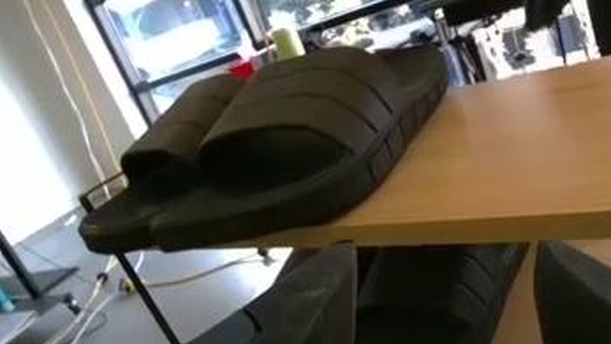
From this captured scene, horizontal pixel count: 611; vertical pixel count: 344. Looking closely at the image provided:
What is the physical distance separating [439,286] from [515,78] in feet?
0.487

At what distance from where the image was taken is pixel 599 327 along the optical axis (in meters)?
0.072

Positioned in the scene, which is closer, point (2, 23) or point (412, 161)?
point (412, 161)

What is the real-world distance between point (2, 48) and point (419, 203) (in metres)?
4.778

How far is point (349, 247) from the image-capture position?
0.100m

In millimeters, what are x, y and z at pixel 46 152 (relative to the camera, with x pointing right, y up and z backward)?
(-1896, 145, -4587)

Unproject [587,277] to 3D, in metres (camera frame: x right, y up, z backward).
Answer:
(0.043, -0.016, -0.081)

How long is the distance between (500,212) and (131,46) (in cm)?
508.8

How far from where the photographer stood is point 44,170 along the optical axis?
4566mm

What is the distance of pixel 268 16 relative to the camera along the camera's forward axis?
4.076 meters

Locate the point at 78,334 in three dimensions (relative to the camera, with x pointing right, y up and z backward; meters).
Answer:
(-1.123, -0.816, -3.078)

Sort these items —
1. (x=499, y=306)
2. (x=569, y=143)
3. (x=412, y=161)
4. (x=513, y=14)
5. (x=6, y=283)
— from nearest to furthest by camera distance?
(x=569, y=143)
(x=412, y=161)
(x=499, y=306)
(x=513, y=14)
(x=6, y=283)

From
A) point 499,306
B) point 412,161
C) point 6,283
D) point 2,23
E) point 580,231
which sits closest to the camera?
point 580,231

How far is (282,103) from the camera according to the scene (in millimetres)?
295

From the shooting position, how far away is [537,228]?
0.644ft

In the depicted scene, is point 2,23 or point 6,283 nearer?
point 6,283

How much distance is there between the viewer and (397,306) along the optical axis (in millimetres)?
379

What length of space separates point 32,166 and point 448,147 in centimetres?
467.1

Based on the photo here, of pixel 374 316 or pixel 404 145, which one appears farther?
pixel 374 316

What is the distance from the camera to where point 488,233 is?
0.211 meters

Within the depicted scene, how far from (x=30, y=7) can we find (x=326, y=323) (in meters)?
5.096

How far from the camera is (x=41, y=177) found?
4.542 meters

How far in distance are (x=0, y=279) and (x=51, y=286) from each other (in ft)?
1.109
